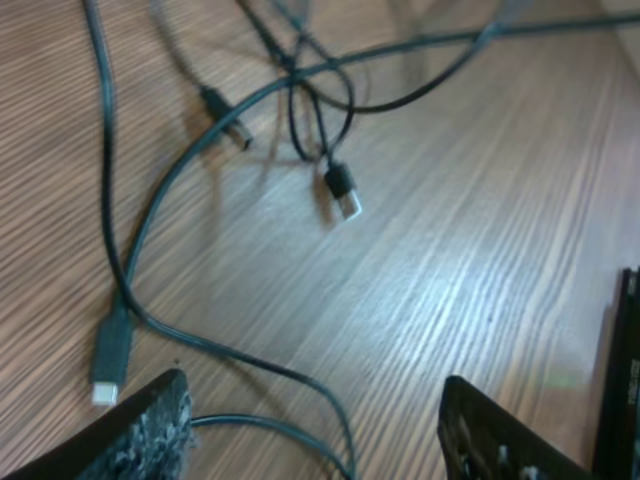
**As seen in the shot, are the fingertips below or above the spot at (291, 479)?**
above

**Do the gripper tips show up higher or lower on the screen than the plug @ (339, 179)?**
lower

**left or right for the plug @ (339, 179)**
right

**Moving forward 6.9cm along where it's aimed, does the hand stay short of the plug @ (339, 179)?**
yes

